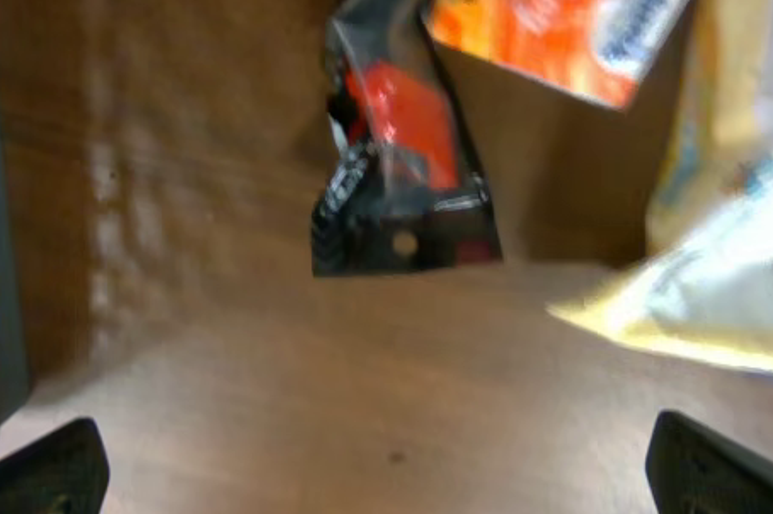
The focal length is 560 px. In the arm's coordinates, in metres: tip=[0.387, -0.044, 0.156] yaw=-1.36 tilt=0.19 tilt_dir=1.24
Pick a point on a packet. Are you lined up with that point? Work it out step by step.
Packet: at (404, 208)
Where the gripper would land: (434, 214)
Offset right in the image ≈ -0.012 m
Offset up in the image ≈ 0.003 m
Image right, in the arm's axes = (cos(yaw), sin(yaw)) = (cos(-1.36), sin(-1.36)) = (0.209, -0.978)
Image up, in the arm's axes = (-sin(yaw), cos(yaw)) = (0.978, 0.209)
Move = offset right × image right + offset up × image up = -0.012 × (0.209, -0.978) + 0.003 × (0.978, 0.209) = (0.000, 0.012) m
Goal = tip + move = (0.387, -0.044) + (0.000, 0.012) = (0.387, -0.032) m
Length of the move = √(0.000² + 0.012²) = 0.012 m
Lined up (within 0.02 m)? 0.012 < 0.02, so yes
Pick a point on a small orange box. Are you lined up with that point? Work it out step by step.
Small orange box: at (559, 9)
Where the gripper would land: (434, 214)
Offset right in the image ≈ 0.039 m
Offset up in the image ≈ 0.077 m
Image right, in the arm's axes = (cos(yaw), sin(yaw)) = (cos(-1.36), sin(-1.36)) = (0.209, -0.978)
Image up, in the arm's axes = (-sin(yaw), cos(yaw)) = (0.978, 0.209)
Move = offset right × image right + offset up × image up = 0.039 × (0.209, -0.978) + 0.077 × (0.978, 0.209) = (0.083, -0.022) m
Goal = tip + move = (0.387, -0.044) + (0.083, -0.022) = (0.470, -0.066) m
Length of the move = √(0.083² + (-0.022)²) = 0.086 m
Lined up (within 0.02 m)? 0.086 ≥ 0.02, so no
